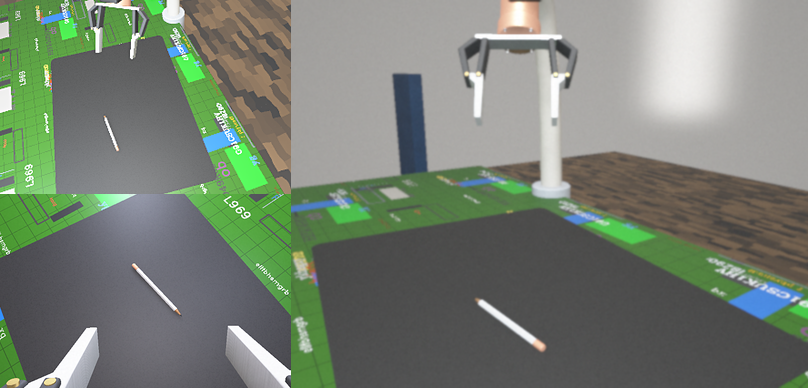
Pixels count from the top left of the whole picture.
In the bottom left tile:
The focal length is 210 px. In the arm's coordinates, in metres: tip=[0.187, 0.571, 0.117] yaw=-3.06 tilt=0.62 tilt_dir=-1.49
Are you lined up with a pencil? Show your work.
Pencil: at (156, 289)
Where the gripper would land if lowered vertically: (153, 360)
Gap right in the image ≈ 0.008 m
Gap up in the image ≈ 0.123 m
Image right, in the arm's axes = (cos(yaw), sin(yaw)) = (cos(-3.06), sin(-3.06)) = (-0.997, -0.082)
Image up, in the arm's axes = (-sin(yaw), cos(yaw)) = (0.082, -0.997)
Move = gap right · image right + gap up · image up = 0.008 · (-0.997, -0.082) + 0.123 · (0.082, -0.997) = (0.002, -0.123) m
Target = tip + move = (0.187, 0.571) + (0.002, -0.123) = (0.189, 0.448) m
Distance to move = √(0.002² + (-0.123)²) = 0.123 m
Lined up (within 0.02 m)? 0.123 ≥ 0.02, so no
